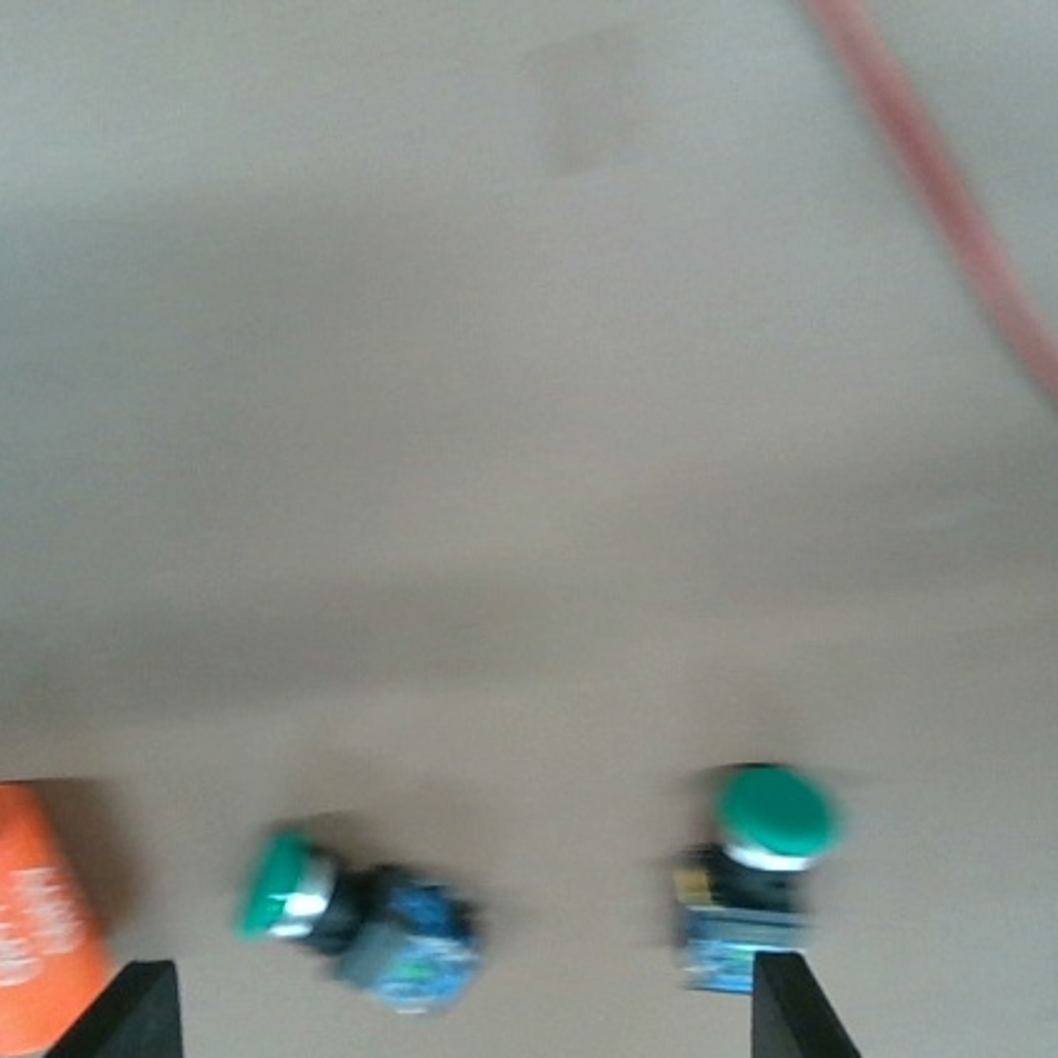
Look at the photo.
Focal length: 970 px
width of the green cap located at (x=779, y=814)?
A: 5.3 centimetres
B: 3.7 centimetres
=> B
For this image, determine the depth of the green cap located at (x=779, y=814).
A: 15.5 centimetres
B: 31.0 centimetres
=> B
